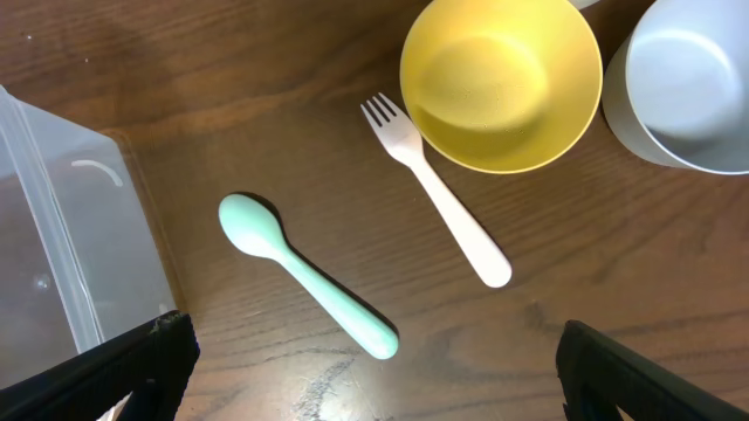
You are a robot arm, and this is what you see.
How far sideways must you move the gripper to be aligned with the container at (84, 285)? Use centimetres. 13.4 centimetres left
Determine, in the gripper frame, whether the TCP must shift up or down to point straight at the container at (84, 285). down
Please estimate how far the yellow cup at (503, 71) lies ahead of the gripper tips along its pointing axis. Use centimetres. 21.2 centimetres
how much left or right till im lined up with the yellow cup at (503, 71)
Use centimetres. 9.2 centimetres right
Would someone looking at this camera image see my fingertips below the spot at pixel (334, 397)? no
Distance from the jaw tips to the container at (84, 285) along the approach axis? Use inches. 2.8 inches
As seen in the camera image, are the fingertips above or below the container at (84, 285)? below
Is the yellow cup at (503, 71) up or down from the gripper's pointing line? up
